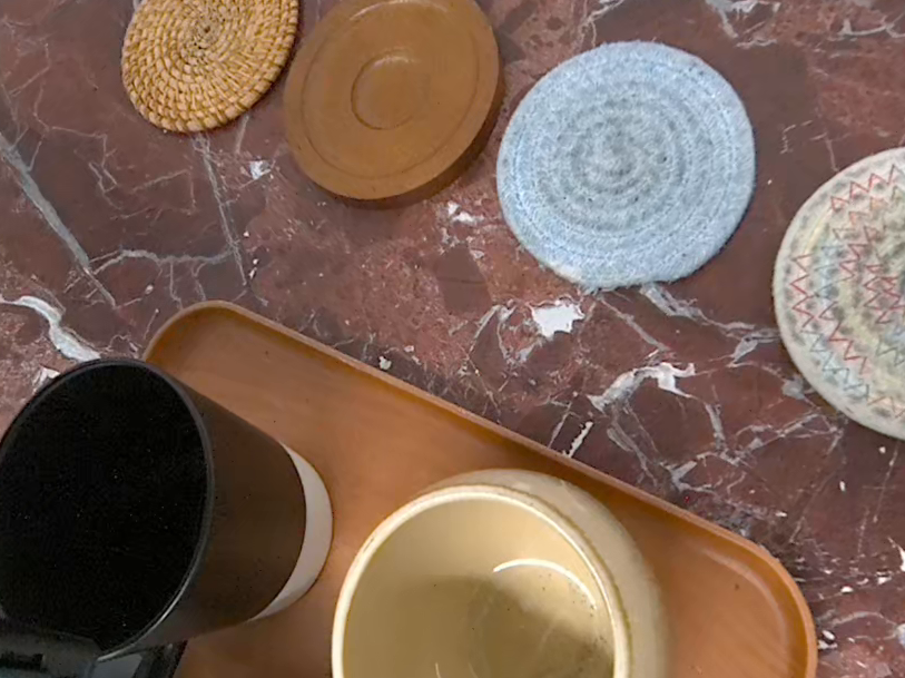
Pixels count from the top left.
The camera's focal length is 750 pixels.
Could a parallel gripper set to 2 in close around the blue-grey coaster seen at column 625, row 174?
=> No
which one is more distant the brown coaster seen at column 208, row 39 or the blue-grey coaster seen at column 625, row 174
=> The brown coaster
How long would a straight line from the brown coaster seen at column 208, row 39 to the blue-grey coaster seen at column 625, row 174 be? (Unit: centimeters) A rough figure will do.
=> Approximately 24 cm
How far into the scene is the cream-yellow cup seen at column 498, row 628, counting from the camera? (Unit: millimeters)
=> Approximately 288 mm
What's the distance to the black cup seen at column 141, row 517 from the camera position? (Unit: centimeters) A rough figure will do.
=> Approximately 30 cm
